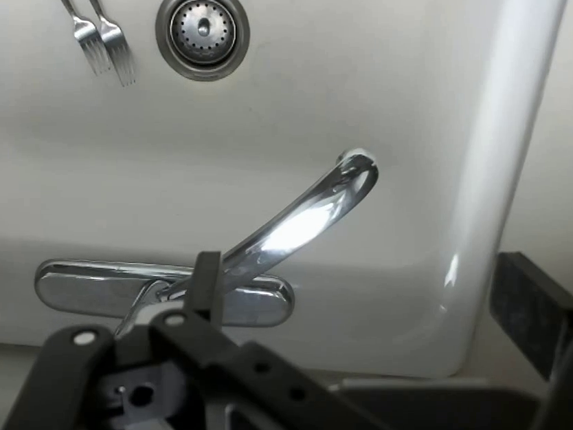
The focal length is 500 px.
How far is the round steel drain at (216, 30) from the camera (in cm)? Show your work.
Physical size ~ 11.3 cm
Edges: (156, 30), (249, 30)
Apparent size = 249 - 156 = 93 px
Distance = focal length * physical size / apparent size = 500 * 11.3 / 93 = 60.8 cm
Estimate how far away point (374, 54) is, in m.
0.61
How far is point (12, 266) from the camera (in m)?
0.51
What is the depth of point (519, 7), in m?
0.41
